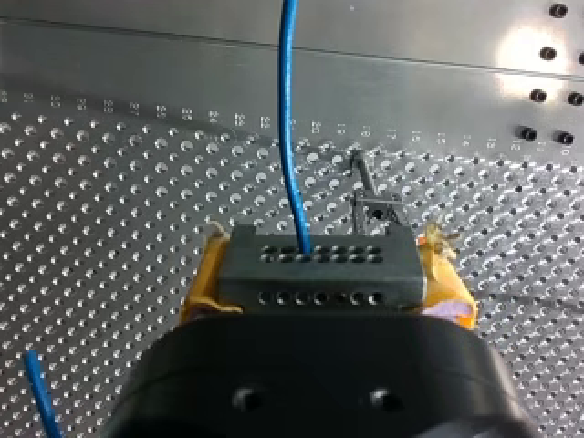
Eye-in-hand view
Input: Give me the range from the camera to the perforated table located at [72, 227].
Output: It's 467 mm away.
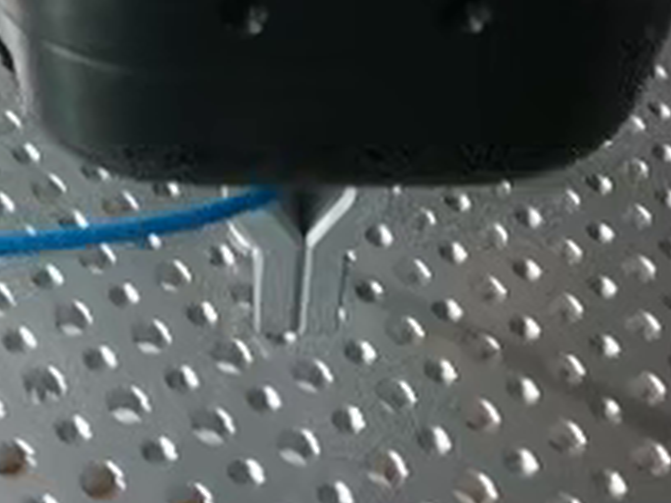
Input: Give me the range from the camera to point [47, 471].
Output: It's 208 mm away.
